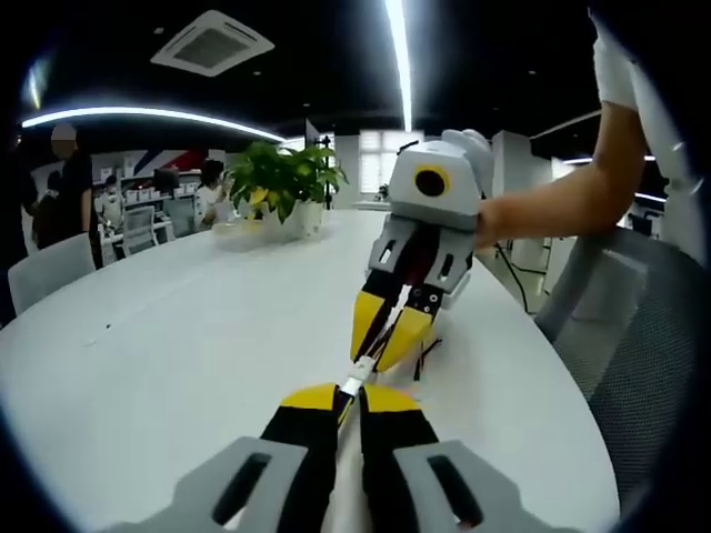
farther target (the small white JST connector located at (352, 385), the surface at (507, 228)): surface at (507, 228)
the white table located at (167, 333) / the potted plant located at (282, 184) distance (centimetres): 49.8
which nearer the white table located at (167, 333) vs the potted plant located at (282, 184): white table
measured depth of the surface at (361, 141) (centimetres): 463.5
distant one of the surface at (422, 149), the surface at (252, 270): surface at (252, 270)
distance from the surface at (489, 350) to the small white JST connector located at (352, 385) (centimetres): 16.4
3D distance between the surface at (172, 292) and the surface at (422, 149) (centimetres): 43.5
